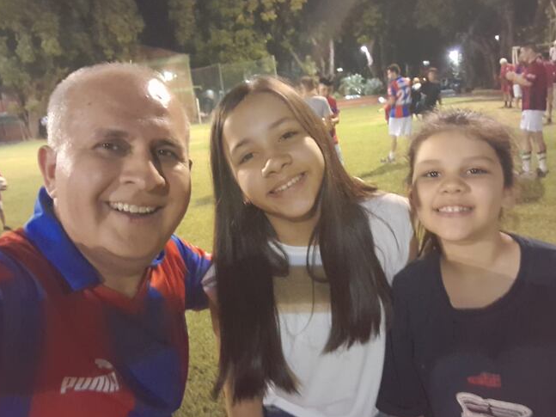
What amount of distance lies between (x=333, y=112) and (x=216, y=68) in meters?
20.2

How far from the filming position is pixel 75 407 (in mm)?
1389

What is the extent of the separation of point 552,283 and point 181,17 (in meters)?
34.7

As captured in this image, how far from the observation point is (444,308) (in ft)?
5.28

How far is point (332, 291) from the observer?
1918mm

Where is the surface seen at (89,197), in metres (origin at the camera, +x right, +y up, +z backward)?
(-0.54, 0.03, -1.51)

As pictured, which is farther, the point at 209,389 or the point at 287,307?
the point at 209,389

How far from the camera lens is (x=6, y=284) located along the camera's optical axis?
4.64 feet

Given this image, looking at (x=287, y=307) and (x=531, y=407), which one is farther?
(x=287, y=307)

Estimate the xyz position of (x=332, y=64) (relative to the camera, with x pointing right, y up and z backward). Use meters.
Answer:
(4.78, 12.44, -44.82)

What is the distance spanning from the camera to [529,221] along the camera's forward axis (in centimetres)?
613

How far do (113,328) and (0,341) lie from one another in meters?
0.30

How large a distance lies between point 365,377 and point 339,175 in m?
0.78

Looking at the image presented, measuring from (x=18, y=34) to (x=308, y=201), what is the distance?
33.2 metres

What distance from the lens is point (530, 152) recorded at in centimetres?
833

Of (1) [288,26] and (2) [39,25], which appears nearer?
(2) [39,25]

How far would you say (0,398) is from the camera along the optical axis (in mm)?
1344

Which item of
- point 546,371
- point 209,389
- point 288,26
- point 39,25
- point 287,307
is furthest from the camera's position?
point 288,26

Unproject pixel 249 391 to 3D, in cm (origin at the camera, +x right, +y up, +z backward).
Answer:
(-11, -68, -192)

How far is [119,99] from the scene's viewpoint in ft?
5.18

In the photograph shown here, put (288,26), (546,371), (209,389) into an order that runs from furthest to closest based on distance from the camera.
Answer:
(288,26) → (209,389) → (546,371)

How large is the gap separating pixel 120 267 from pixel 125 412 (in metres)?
0.43

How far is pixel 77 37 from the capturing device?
30.3m
